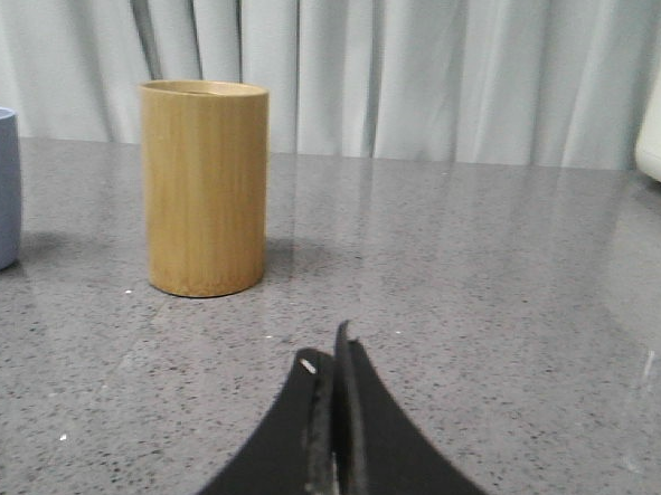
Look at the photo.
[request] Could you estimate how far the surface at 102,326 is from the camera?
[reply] The depth is 32.3 cm.
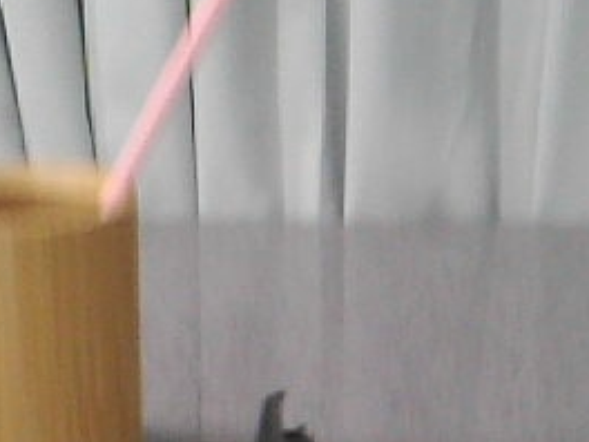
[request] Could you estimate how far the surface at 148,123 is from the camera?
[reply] The depth is 38.9 cm.
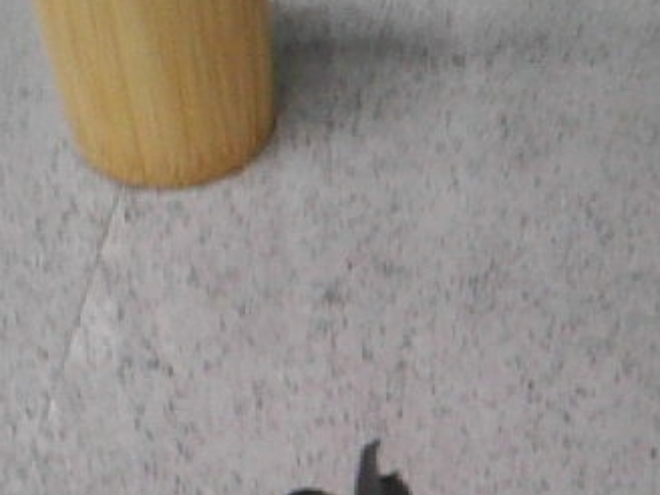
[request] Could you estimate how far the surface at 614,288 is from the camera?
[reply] The depth is 33.7 cm.
